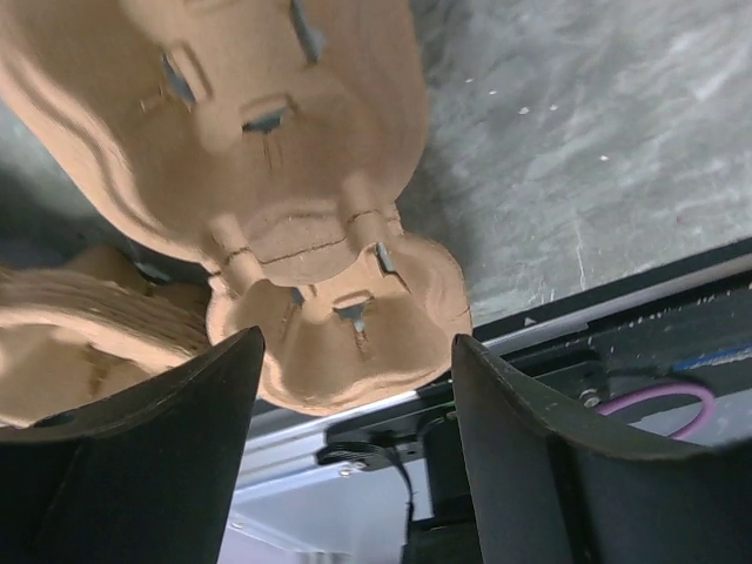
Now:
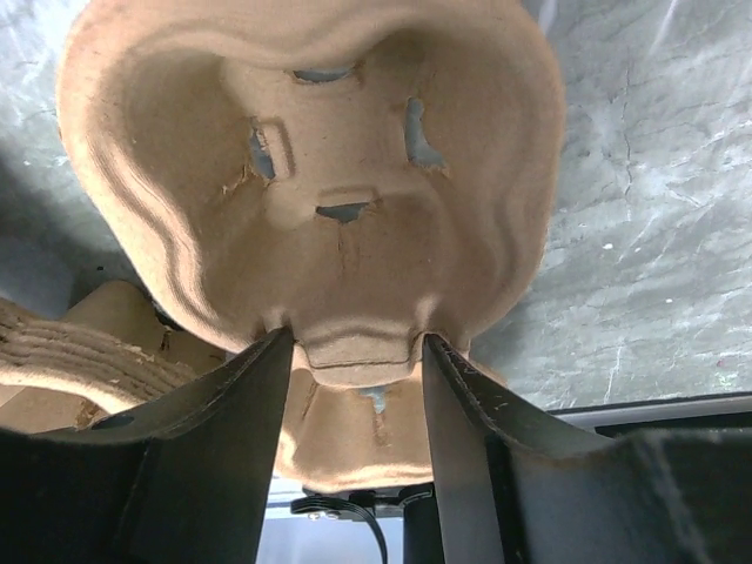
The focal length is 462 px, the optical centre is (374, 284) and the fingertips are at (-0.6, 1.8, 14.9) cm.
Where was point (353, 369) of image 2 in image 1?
[298, 258]
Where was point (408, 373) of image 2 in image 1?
[352, 256]
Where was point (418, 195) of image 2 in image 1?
[329, 93]
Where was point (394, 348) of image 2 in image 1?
[327, 226]
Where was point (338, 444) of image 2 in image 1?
[328, 369]
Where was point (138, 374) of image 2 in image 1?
[116, 304]
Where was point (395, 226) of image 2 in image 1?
[313, 124]
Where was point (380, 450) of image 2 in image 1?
[366, 365]
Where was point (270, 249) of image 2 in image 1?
[209, 171]
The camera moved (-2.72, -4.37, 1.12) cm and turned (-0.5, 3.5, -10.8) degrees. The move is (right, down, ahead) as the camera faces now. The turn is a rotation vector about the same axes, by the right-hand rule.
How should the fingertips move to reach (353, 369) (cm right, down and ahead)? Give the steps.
Same point in image 1: (298, 258)
Lens distortion: small
With the camera's turn undone = (298, 258) rotated by (0.5, -3.5, 10.8) degrees = (276, 237)
Shift in y = 237 - 369 = -132 px
Pixels from centre = 237 - 284 = -47 px
Depth = (focal length * move down - pixels from centre * move ahead) / shift = (462 * (-4.37) - (-47) * 1.12) / (-132) = (-2018.94 - (-52.64)) / (-132) = -1966.3 / (-132) = 14.9 cm
Right of the camera = (x - centre x) * depth / focal length = (353 - 374) * 14.9 / 462 = -0.7 cm
Down from the camera = (y - centre y) * depth / focal length = (369 - 284) * 14.9 / 462 = 2.7 cm
Offset = (right, down, depth) - fingertips = (-0.7, 2.7, 14.9) - (-0.6, 1.8, 14.9) = (-0.1, 0.9, 0.0) cm
If I closed now, would that point be between the fingertips? yes
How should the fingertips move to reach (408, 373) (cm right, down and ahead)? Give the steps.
Same point in image 1: (352, 256)
Lens distortion: small
With the camera's turn undone = (352, 256) rotated by (0.5, -3.5, 10.8) degrees = (330, 246)
Shift in y = 246 - 373 = -127 px
Pixels from centre = 246 - 284 = -38 px
Depth = (focal length * move down - pixels from centre * move ahead) / shift = (462 * (-4.37) - (-38) * 1.12) / (-127) = (-2018.94 - (-42.56)) / (-127) = -1976.38 / (-127) = 15.6 cm
Right of the camera = (x - centre x) * depth / focal length = (408 - 374) * 15.6 / 462 = 1.1 cm
Down from the camera = (y - centre y) * depth / focal length = (373 - 284) * 15.6 / 462 = 3.0 cm
Offset = (right, down, depth) - fingertips = (1.1, 3.0, 15.6) - (-0.6, 1.8, 14.9) = (1.7, 1.2, 0.7) cm
If I closed now, would that point be between the fingertips? maybe
